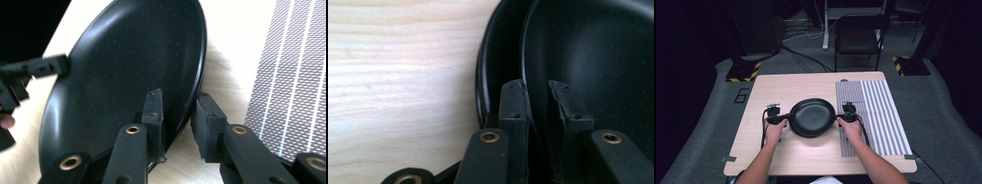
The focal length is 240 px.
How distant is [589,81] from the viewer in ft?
0.540

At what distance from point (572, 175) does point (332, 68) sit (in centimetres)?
12.9

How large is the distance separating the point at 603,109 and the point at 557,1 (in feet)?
0.277

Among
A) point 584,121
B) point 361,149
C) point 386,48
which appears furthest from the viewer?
point 386,48

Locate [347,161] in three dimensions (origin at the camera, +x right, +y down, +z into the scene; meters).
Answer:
(-0.065, 0.032, 0.116)

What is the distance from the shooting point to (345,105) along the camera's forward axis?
0.126m

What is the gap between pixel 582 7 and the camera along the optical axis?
0.588 ft

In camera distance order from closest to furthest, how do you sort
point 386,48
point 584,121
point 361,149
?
point 584,121 < point 361,149 < point 386,48

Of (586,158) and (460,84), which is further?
(460,84)

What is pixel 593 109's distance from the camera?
0.156 meters

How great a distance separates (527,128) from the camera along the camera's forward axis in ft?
0.264

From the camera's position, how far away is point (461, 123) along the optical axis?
0.464 feet

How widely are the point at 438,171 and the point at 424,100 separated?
40mm

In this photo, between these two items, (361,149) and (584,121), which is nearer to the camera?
(584,121)

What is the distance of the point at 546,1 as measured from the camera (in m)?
0.160

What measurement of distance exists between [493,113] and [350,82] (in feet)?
0.279

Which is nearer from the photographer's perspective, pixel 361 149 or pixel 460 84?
pixel 361 149

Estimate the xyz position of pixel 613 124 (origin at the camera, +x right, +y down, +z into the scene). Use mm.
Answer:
(85, 22, 156)

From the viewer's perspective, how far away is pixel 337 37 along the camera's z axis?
14.0 cm

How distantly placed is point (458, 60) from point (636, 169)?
0.125 m

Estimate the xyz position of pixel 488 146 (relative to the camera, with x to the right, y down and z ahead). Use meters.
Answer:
(0.000, 0.016, 0.069)

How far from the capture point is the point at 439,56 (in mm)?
156

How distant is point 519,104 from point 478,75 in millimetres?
32
